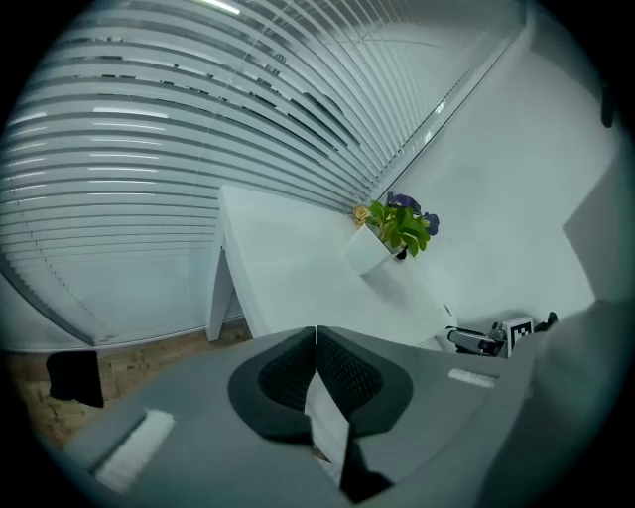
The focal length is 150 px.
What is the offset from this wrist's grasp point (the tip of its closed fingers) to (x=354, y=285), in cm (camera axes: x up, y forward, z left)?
(0.3, 11.1, -4.8)

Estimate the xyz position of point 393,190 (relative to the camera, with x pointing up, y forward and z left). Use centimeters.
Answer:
(23.9, 52.1, -29.4)

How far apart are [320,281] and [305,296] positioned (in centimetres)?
3.7

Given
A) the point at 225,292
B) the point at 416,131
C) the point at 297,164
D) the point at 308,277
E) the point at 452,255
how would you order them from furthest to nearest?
the point at 452,255
the point at 416,131
the point at 225,292
the point at 297,164
the point at 308,277

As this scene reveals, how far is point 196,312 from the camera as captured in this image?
461mm

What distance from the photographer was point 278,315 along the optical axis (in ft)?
0.396

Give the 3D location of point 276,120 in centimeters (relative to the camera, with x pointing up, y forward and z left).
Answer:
(20.9, 18.7, 6.5)

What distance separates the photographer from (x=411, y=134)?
0.377m

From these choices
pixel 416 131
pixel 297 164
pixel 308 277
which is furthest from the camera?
pixel 416 131

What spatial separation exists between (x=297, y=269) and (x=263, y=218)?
0.293ft

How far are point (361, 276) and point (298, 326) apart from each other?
16.2cm

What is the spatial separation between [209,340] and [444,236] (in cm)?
126.3

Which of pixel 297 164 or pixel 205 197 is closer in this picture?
pixel 205 197

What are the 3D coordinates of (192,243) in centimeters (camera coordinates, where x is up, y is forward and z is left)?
(1.9, 26.6, 26.7)

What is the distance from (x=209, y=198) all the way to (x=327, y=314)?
0.271 meters

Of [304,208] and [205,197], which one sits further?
[304,208]

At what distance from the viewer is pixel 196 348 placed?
0.539m

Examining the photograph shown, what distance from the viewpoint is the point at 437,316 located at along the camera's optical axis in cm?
36.6

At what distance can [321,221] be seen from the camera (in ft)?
1.021

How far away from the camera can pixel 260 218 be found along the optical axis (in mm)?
197

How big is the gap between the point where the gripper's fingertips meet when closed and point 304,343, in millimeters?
27

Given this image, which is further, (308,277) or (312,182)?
(312,182)

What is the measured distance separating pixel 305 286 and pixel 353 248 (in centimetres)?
12.2

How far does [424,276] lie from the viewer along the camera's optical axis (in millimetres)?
602

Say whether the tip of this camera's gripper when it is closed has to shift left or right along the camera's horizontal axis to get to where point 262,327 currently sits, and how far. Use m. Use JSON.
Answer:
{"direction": "left", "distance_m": 0.054}

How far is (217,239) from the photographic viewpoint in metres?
0.222

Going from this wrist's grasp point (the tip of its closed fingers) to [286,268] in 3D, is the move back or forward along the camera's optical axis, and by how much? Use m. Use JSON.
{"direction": "forward", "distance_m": 0.054}
